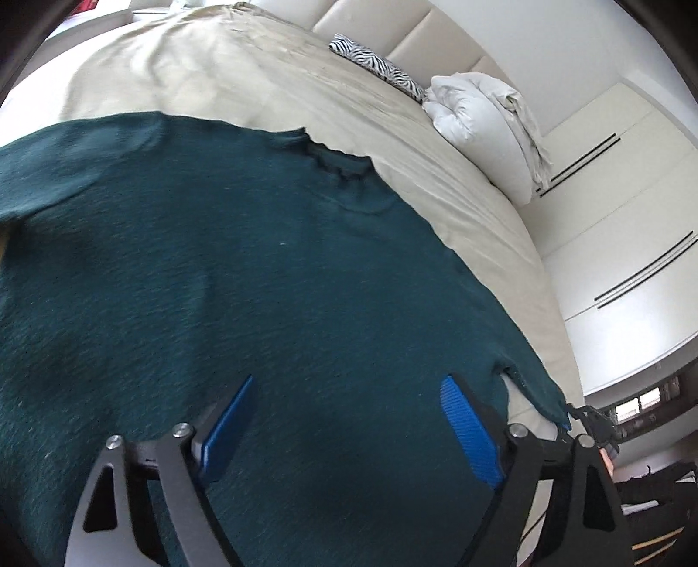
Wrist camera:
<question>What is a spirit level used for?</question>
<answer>It is used to check whether a surface is perfectly horizontal or vertical.</answer>
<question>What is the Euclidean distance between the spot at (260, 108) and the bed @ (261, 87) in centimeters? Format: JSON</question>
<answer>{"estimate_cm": 8.5}</answer>
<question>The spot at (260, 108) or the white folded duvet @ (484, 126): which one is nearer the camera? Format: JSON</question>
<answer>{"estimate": "spot at (260, 108)"}</answer>
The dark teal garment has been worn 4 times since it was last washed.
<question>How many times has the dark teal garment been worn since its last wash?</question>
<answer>4 times</answer>
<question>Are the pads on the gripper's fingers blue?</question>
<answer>Yes, they are blue.</answer>
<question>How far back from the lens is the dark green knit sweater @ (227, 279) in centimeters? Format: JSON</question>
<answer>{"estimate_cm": 14.6}</answer>
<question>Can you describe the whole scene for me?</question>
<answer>A dark teal long-sleeved top is spread out on a bed with a beige cover. A zebra-patterned cushion and a bundle of white bedding lie near the padded headboard, and pale cabinets with long dark handles stand to the right. Two gripper fingers with blue pads reach in from the bottom edge.</answer>
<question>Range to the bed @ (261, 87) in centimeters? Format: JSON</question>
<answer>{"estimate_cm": 29.4}</answer>
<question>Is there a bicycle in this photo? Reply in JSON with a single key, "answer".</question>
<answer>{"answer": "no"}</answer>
